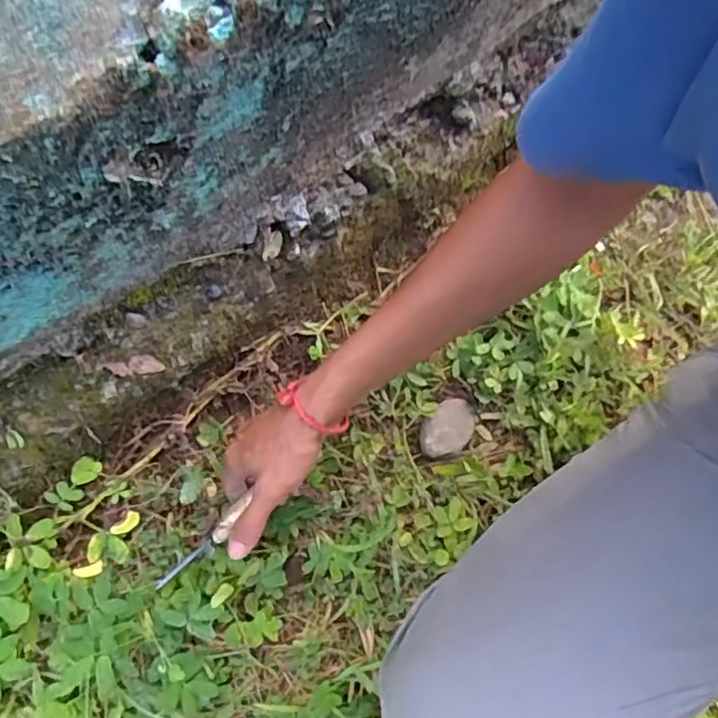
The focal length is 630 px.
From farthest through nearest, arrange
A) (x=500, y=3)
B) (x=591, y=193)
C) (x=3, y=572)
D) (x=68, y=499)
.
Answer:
1. (x=500, y=3)
2. (x=68, y=499)
3. (x=3, y=572)
4. (x=591, y=193)

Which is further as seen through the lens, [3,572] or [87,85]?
[3,572]

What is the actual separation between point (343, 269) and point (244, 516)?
0.815ft

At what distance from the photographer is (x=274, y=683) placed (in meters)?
0.503

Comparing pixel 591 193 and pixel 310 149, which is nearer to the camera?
pixel 591 193

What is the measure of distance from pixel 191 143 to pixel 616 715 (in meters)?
0.414

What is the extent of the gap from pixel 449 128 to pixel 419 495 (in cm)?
32.6

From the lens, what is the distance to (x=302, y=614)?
0.527 m

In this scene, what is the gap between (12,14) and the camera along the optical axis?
339 millimetres

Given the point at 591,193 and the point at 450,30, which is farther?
the point at 450,30

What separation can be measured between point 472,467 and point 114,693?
339 millimetres

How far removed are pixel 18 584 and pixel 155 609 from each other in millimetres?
102

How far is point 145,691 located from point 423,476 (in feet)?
0.948

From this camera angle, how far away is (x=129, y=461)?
20.75 inches

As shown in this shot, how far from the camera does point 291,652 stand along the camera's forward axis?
0.508 meters

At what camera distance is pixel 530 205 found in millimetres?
398

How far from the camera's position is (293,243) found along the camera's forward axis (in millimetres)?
507

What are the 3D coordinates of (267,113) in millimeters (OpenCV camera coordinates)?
(-62, -164, 429)

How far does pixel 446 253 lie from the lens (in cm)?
42.3

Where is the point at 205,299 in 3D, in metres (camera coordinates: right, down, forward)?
(-0.122, -0.047, 0.499)

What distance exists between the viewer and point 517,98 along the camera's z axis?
593 mm

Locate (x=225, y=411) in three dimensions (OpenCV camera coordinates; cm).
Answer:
(-12.0, 4.8, 56.4)

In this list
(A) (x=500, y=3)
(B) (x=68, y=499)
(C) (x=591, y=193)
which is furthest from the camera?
(A) (x=500, y=3)
